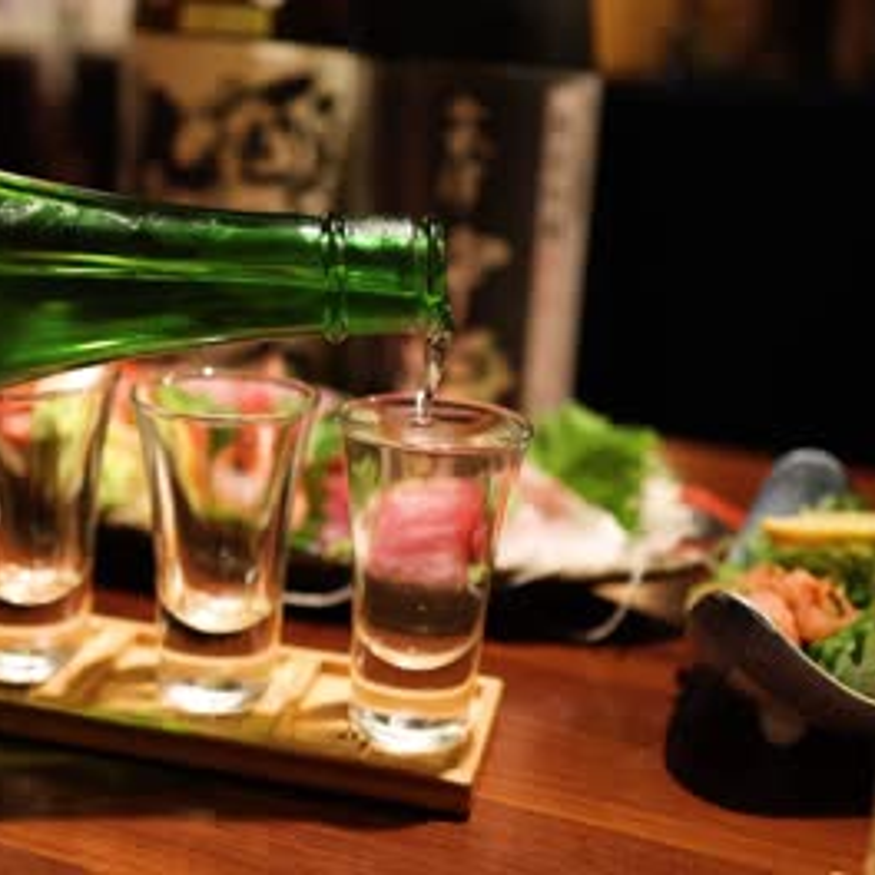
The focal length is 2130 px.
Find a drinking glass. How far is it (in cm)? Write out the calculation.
Position in the image: (422, 558)
Opposite edges: (409, 754), (439, 399)
Size in pixels = sqrt((439 - 409)**2 + (754 - 399)**2) = 356 px
Actual size ~ 10.9 cm
Depth = focal length * actual size / size in pixels = 2130 * 10.9 / 356 = 65.2 cm
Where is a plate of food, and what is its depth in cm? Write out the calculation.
Position in the image: (545, 528)
Opposite edges: (101, 495), (717, 528)
Size in pixels = sqrt((717 - 101)**2 + (528 - 495)**2) = 617 px
Actual size ~ 24.4 cm
Depth = focal length * actual size / size in pixels = 2130 * 24.4 / 617 = 84.2 cm
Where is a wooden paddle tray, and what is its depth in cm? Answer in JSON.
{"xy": [160, 730], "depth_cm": 67.0}
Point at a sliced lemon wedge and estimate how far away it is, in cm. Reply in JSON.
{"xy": [833, 528], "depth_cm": 75.6}
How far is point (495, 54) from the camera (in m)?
1.04
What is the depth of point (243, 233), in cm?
64.2
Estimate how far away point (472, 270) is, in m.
1.04
